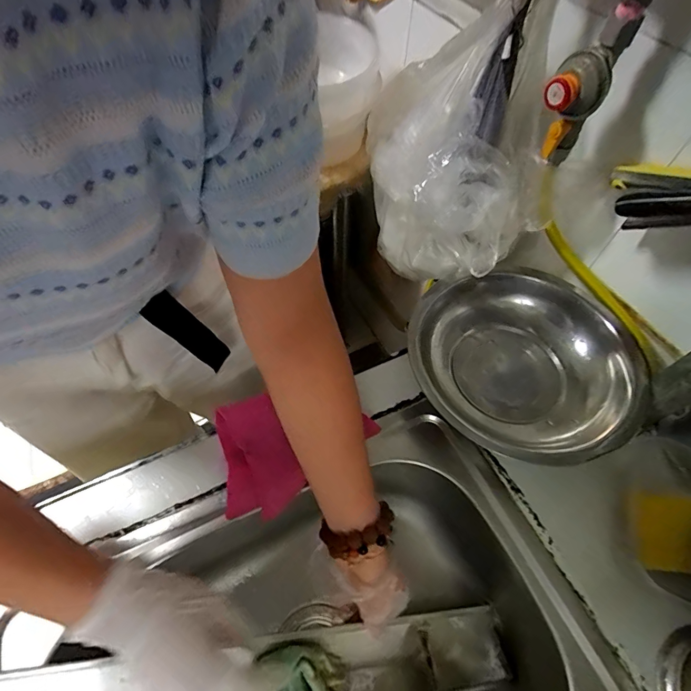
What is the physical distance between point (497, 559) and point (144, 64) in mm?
563

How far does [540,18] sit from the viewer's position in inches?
16.22

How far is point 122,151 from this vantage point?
0.185 meters

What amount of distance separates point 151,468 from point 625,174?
79.1cm

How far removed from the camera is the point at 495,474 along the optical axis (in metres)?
0.448

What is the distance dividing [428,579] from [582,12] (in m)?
0.695

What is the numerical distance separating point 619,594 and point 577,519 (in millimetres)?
75

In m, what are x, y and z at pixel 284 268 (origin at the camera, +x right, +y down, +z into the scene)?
(-0.042, -0.053, 0.266)

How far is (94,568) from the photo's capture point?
29.6 centimetres

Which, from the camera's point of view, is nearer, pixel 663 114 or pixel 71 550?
pixel 71 550

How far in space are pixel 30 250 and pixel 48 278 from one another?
0.022 m

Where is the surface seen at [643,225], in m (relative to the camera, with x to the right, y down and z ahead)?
(0.325, -0.131, 0.420)

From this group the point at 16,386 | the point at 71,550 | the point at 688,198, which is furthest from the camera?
the point at 16,386

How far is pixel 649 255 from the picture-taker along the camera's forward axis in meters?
0.455

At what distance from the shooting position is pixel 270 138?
209 millimetres

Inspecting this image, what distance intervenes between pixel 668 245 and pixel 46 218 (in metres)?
0.555

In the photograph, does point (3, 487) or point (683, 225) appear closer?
point (3, 487)

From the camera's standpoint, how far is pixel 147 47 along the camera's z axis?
15.8cm

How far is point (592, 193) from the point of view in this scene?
1.561 feet

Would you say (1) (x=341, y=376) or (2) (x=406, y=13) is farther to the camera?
(2) (x=406, y=13)

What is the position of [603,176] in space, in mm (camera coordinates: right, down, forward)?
(310, -204, 463)

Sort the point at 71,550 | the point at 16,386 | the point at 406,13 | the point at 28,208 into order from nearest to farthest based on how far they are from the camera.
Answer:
the point at 28,208 < the point at 71,550 < the point at 16,386 < the point at 406,13

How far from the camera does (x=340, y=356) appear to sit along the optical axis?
33.9 cm
